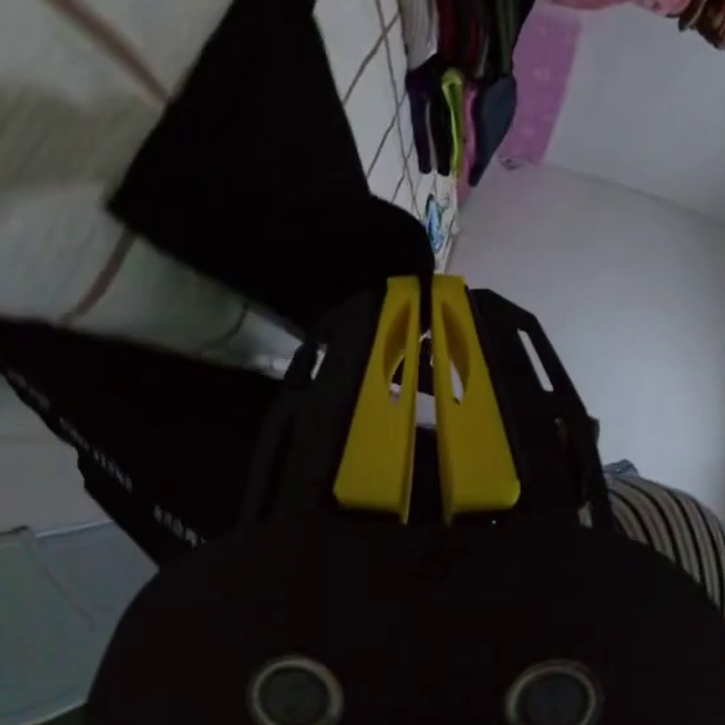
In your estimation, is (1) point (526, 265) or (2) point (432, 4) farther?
(1) point (526, 265)

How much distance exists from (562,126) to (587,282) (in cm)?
109.9

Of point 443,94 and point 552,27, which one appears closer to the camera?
point 443,94

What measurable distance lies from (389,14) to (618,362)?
235.6 cm

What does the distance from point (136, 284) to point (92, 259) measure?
56 mm

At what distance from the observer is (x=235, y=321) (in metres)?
0.46

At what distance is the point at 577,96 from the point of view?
4.913 ft

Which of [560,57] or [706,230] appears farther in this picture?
[706,230]

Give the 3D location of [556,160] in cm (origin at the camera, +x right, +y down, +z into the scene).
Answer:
(144.8, -147.0, 215.4)

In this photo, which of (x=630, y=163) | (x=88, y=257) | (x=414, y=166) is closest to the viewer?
(x=88, y=257)

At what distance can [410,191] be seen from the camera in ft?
3.41

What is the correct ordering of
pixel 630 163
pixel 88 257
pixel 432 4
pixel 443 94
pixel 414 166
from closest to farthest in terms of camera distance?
1. pixel 88 257
2. pixel 432 4
3. pixel 443 94
4. pixel 414 166
5. pixel 630 163

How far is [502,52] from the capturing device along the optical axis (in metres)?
0.52

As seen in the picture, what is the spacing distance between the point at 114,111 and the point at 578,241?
2.68m

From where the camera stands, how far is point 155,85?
0.666 ft

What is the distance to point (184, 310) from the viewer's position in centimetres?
36.7

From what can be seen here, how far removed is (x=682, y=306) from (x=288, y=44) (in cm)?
287.1

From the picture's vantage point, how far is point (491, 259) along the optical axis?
228.2 centimetres

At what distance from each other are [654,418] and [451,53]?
246.1 cm

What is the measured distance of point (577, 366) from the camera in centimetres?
207.3

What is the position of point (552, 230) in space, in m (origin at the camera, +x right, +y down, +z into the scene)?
(1.338, -0.892, 2.191)

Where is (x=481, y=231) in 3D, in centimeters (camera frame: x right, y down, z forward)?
(82.6, -89.5, 230.8)

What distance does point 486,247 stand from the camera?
2.29 meters
